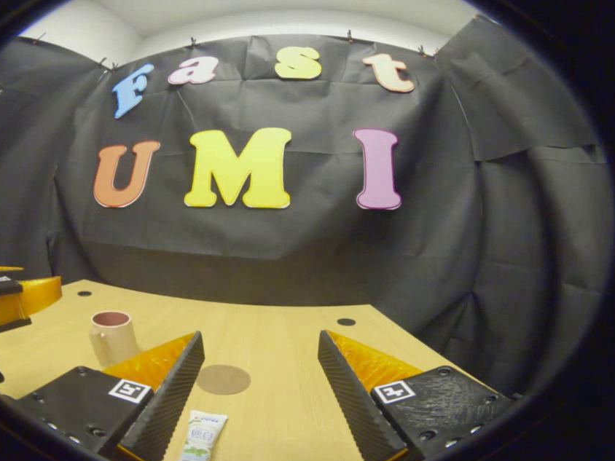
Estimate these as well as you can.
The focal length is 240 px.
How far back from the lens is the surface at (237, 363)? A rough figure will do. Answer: About 37 cm.
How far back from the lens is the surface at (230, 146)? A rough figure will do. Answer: About 75 cm.
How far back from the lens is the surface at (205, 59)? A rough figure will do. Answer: About 79 cm.
